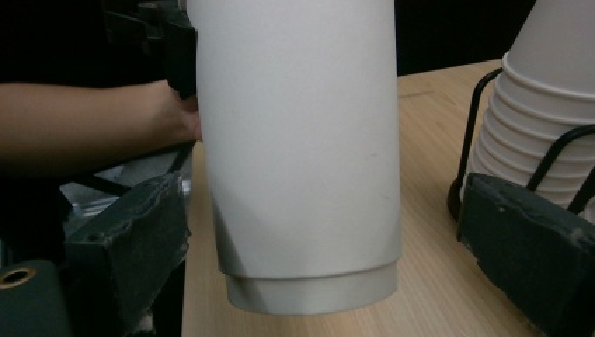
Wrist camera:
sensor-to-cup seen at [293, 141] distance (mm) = 92
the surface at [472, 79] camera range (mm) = 530
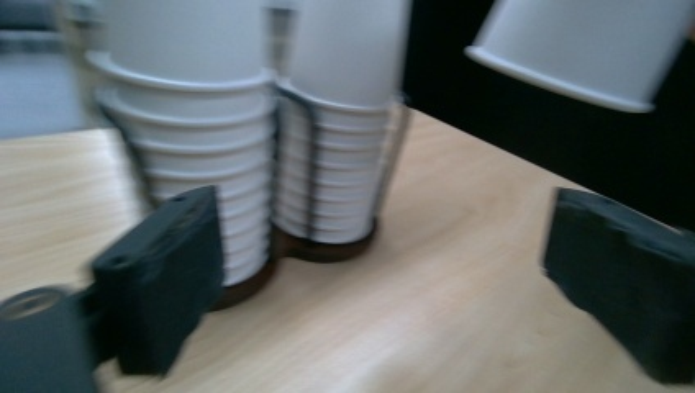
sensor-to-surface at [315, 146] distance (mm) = 240
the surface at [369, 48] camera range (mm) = 221
